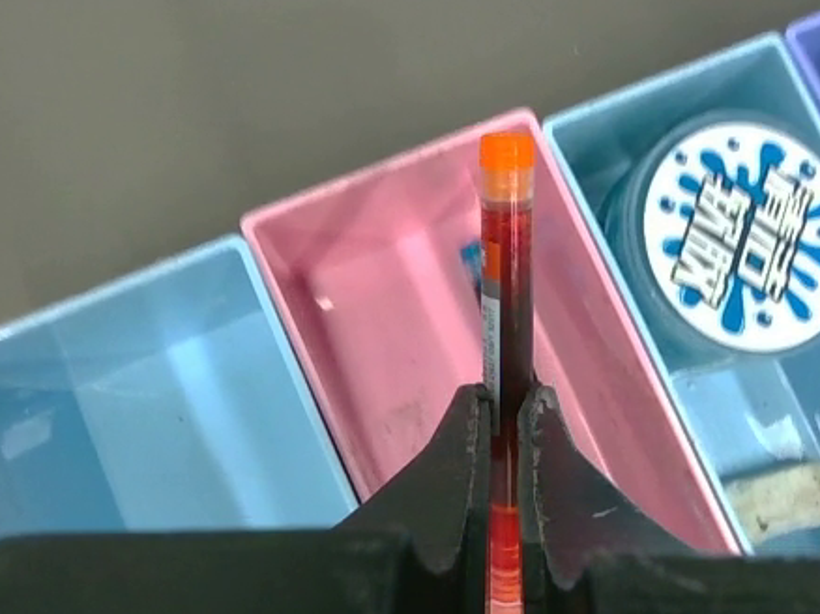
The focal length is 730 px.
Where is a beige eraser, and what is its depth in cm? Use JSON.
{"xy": [772, 498], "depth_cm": 23.4}
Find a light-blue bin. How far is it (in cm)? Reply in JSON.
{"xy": [135, 422], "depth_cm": 21.6}
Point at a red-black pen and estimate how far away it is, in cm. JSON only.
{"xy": [506, 244], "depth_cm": 12.6}
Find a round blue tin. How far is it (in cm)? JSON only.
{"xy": [746, 233], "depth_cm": 18.2}
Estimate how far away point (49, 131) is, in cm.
22.8
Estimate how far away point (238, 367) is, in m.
0.223
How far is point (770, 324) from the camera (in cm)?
17.8
